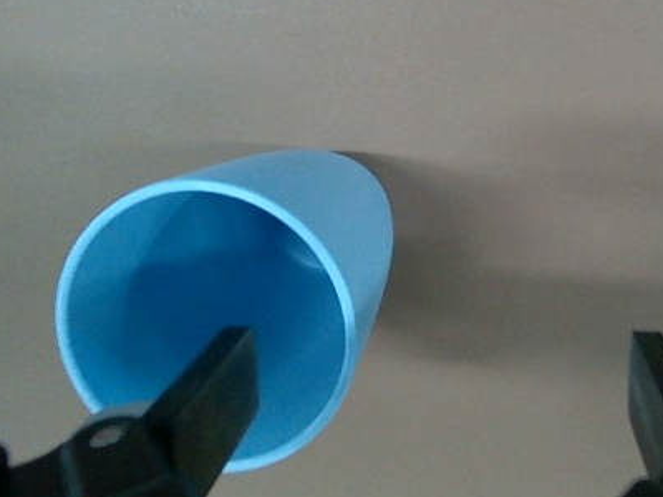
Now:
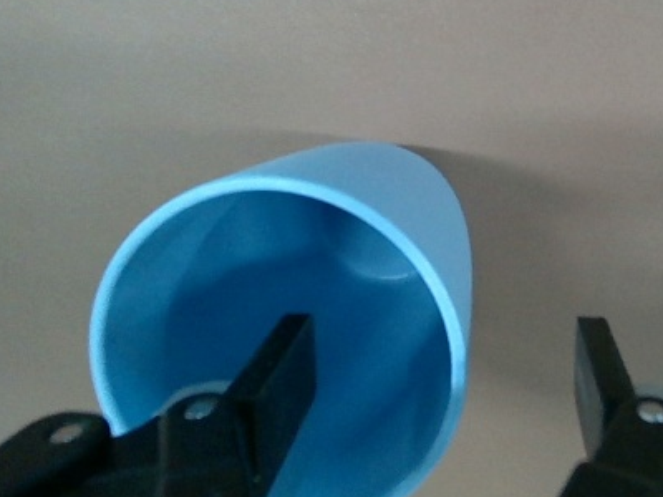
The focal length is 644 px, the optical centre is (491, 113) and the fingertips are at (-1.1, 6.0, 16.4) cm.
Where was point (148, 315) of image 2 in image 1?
[108, 297]
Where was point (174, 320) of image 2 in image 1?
[132, 301]
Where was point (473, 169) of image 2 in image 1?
[418, 171]
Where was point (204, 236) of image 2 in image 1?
[155, 230]
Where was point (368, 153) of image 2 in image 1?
[300, 159]
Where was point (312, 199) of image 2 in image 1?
[235, 199]
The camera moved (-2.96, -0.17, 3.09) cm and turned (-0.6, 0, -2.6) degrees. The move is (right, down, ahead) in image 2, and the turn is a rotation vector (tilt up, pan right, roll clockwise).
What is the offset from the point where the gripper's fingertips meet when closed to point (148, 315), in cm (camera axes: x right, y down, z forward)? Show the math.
Match in image 1: (108, 297)
Lens distortion: small
Without the rotation = (108, 297) rotated by (0.6, 0, 2.6) degrees = (101, 272)
Parallax in x = 101 - 148 = -47 px
Pixels from centre = 101 - 491 = -390 px
Depth = (focal length * move right - pixels from centre * move ahead) / parallax = (644 * (-2.96) - (-390) * 3.09) / (-47) = (-1906.24 - (-1205.1)) / (-47) = -701.14 / (-47) = 14.9 cm
Right of the camera = (x - centre x) * depth / focal length = (148 - 491) * 14.9 / 644 = -7.9 cm
Down from the camera = (y - centre y) * depth / focal length = (315 - 113) * 14.9 / 644 = 4.7 cm
From the fingertips = (right, down, depth) - fingertips = (-7.9, 4.7, 14.9) - (-1.1, 6.0, 16.4) = (-6.8, -1.3, -1.5) cm
Would the fingertips close on that exact spot? no
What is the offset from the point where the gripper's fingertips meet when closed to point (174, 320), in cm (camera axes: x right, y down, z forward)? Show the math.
Match in image 1: (132, 301)
Lens distortion: small
Without the rotation = (132, 301) rotated by (0.6, 0, 2.6) degrees = (125, 277)
Parallax in x = 125 - 174 = -49 px
Pixels from centre = 125 - 491 = -366 px
Depth = (focal length * move right - pixels from centre * move ahead) / parallax = (644 * (-2.96) - (-366) * 3.09) / (-49) = (-1906.24 - (-1130.94)) / (-49) = -775.3 / (-49) = 15.8 cm
Right of the camera = (x - centre x) * depth / focal length = (174 - 491) * 15.8 / 644 = -7.8 cm
Down from the camera = (y - centre y) * depth / focal length = (320 - 113) * 15.8 / 644 = 5.1 cm
From the fingertips = (right, down, depth) - fingertips = (-7.8, 5.1, 15.8) - (-1.1, 6.0, 16.4) = (-6.7, -0.9, -0.6) cm
Would the fingertips close on that exact spot? no
